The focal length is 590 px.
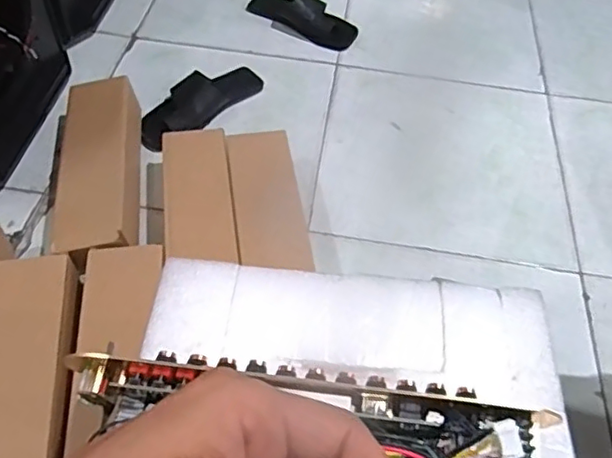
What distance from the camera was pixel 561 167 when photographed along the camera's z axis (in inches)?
38.13

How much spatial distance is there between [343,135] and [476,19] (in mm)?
464

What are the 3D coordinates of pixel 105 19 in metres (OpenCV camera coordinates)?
(-0.389, -0.406, 1.123)

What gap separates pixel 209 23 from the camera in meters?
1.140

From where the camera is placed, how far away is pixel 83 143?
2.774 feet

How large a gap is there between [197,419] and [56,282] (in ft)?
2.014

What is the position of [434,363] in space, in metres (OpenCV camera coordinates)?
(0.089, 0.093, 0.421)

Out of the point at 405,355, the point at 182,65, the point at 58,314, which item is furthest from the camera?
the point at 182,65

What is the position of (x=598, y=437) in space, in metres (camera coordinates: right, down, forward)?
(0.340, 0.241, 0.708)

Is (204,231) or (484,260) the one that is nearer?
(204,231)

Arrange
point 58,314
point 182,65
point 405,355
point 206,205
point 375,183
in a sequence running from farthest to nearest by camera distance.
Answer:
point 182,65, point 375,183, point 206,205, point 58,314, point 405,355

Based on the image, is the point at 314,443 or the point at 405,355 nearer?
the point at 314,443

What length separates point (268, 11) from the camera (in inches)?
45.35

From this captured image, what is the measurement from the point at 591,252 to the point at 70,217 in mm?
729

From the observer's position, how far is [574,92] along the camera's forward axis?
3.550ft

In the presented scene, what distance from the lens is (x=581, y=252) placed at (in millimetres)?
869

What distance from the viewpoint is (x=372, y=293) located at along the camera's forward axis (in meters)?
0.448

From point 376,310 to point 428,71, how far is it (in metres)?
0.776

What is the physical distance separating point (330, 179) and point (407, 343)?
0.522 metres

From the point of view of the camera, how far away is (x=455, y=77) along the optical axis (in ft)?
3.603

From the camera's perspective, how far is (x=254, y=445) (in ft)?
0.594

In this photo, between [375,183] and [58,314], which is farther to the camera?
[375,183]

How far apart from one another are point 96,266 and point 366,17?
2.506 feet
